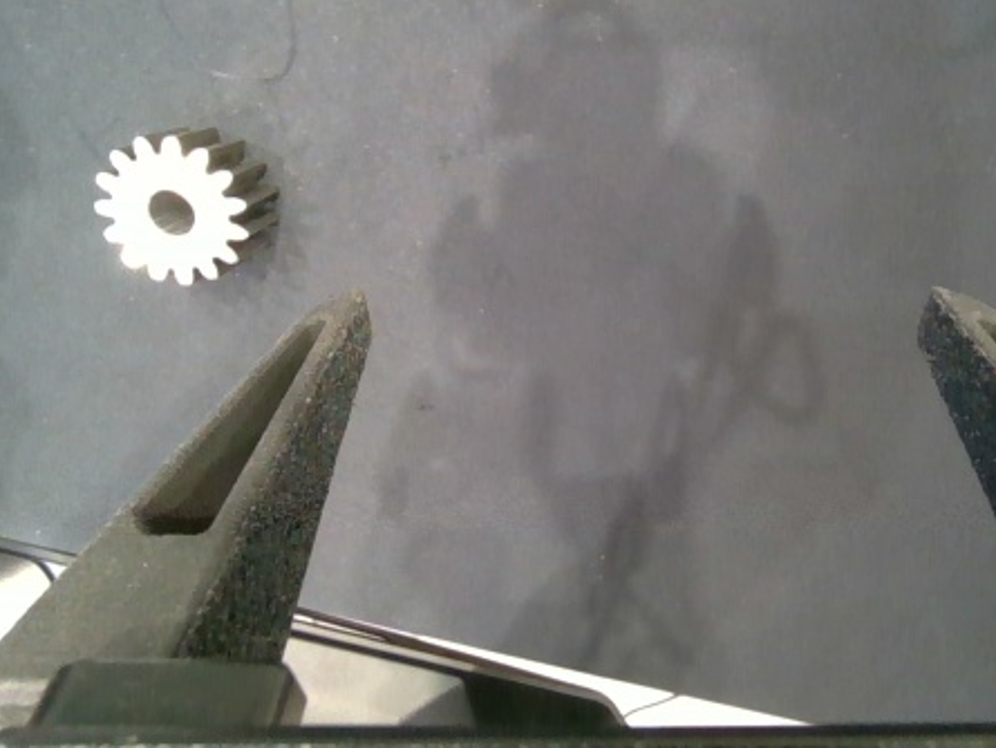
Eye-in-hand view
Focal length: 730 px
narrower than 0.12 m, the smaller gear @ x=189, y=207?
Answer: Yes.
